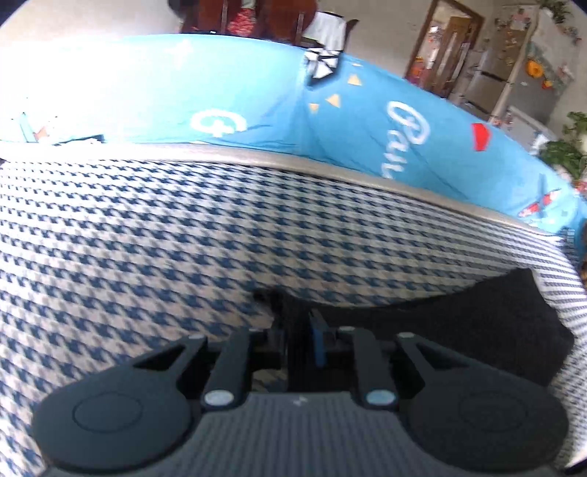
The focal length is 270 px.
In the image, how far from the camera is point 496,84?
1.52 metres

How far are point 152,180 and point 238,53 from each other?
0.21 metres

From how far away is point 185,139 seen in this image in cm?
35.0

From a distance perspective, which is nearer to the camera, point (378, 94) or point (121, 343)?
point (121, 343)

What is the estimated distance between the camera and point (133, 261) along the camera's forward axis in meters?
0.23

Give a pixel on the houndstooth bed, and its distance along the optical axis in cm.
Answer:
(147, 238), 24.4 cm

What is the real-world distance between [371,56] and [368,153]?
3742 millimetres

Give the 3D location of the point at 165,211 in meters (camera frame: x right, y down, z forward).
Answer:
(-0.146, -0.045, 0.270)

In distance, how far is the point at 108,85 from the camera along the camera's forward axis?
27.9 cm

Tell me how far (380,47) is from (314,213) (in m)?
3.94

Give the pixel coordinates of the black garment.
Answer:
(458, 330)

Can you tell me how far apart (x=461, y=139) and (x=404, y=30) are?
12.666 feet

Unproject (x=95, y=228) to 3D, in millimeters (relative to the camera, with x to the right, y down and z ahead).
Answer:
(-217, -26, 232)

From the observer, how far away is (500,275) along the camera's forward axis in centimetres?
32.1

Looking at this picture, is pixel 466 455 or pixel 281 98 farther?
pixel 281 98

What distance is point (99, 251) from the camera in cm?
21.8

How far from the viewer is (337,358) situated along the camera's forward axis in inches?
3.54

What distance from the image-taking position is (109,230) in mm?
236

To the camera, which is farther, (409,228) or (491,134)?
(491,134)
